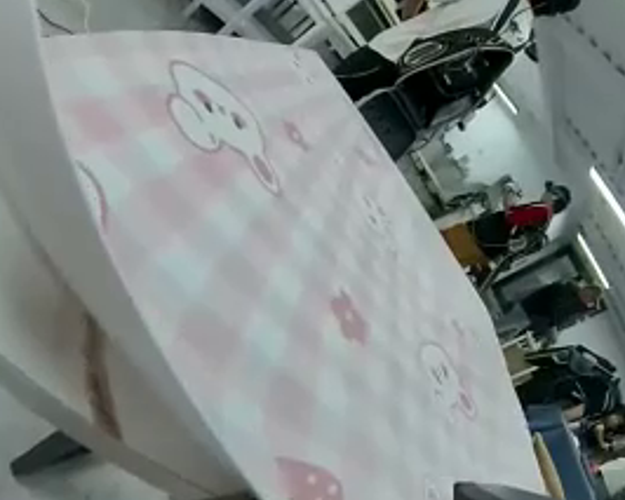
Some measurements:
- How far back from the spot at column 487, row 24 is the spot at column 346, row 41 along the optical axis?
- 53.5 cm
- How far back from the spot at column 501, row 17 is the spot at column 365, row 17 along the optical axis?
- 60.5 cm
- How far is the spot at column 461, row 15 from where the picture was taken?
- 101.6 cm
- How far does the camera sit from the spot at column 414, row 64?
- 110.2 cm
